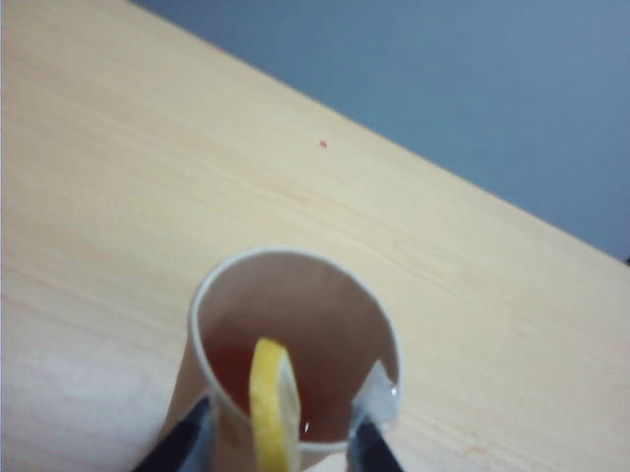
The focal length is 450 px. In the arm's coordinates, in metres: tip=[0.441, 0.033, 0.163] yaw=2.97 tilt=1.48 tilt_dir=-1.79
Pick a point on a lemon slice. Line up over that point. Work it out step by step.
Lemon slice: at (274, 403)
Going straight down, the gripper lands at: (277, 419)
Gap right in the image ≈ -0.001 m
Gap up in the image ≈ 0.003 m
Image right, in the arm's axes = (cos(yaw), sin(yaw)) = (cos(2.97), sin(2.97)) = (-0.985, 0.171)
Image up, in the arm's axes = (-sin(yaw), cos(yaw)) = (-0.171, -0.985)
Move = gap right × image right + gap up × image up = -0.001 × (-0.985, 0.171) + 0.003 × (-0.171, -0.985) = (0.000, -0.003) m
Target = tip + move = (0.441, 0.033) + (0.000, -0.003) = (0.441, 0.030) m
Length of the move = √(0.000² + (-0.003)²) = 0.003 m
Lined up before the move (within 0.02 m)? 0.003 < 0.02, so yes
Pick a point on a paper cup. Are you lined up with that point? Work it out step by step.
Paper cup: at (296, 335)
Going straight down, the gripper lands at: (277, 419)
Gap right in the image ≈ 0.022 m
Gap up in the image ≈ 0.077 m
Image right, in the arm's axes = (cos(yaw), sin(yaw)) = (cos(2.97), sin(2.97)) = (-0.985, 0.171)
Image up, in the arm's axes = (-sin(yaw), cos(yaw)) = (-0.171, -0.985)
Move = gap right × image right + gap up × image up = 0.022 × (-0.985, 0.171) + 0.077 × (-0.171, -0.985) = (-0.035, -0.072) m
Target = tip + move = (0.441, 0.033) + (-0.035, -0.072) = (0.406, -0.039) m
Length of the move = √((-0.035)² + (-0.072)²) = 0.080 m
Lined up (within 0.02 m)? 0.080 ≥ 0.02, so no
